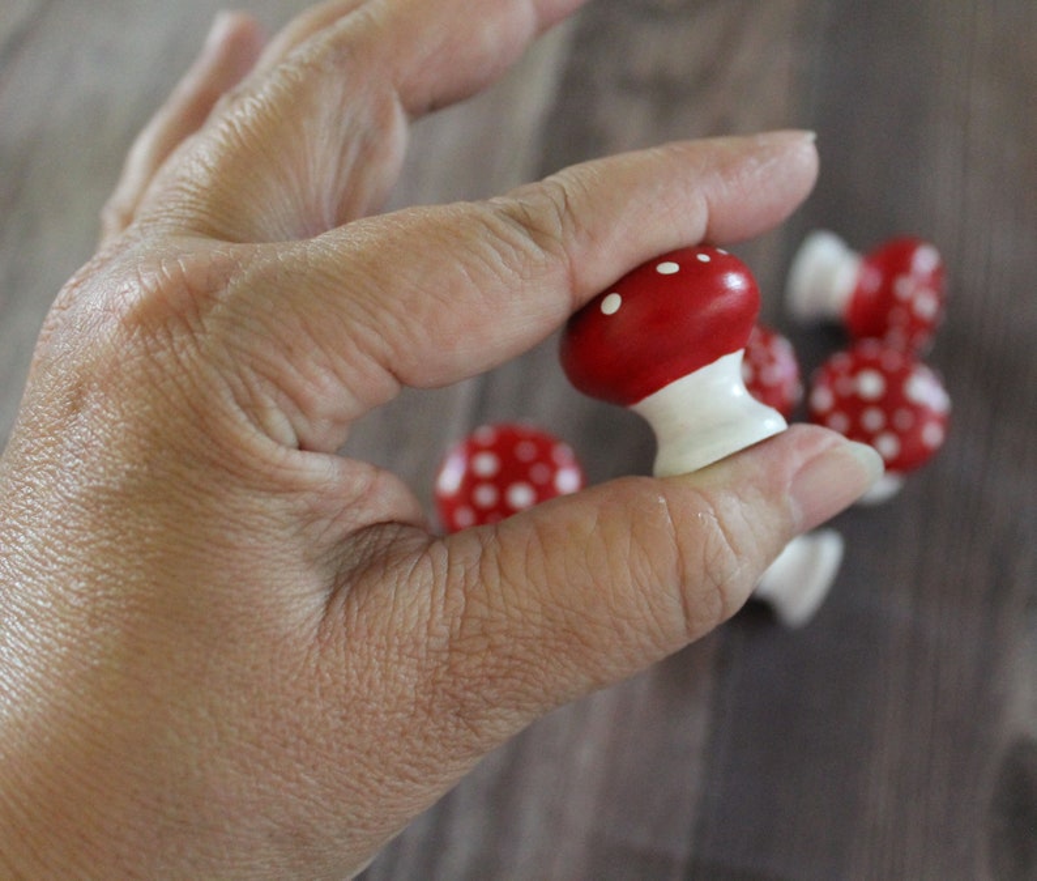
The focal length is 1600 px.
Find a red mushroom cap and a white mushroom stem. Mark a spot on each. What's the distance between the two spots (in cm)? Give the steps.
Red mushroom cap: at (660, 324), depth ≈ 20.8 cm
White mushroom stem: at (707, 417), depth ≈ 21.5 cm
Gap across the image ≈ 1.4 cm
Depth gap = 21.5 − 20.8 = 0.7 cm
Distance = √(gap across the image² + depth gap²) = √(1.4² + 0.7²) = 1.6 cm
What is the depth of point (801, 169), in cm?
22.9
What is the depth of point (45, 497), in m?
0.200
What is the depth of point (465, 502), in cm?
28.2
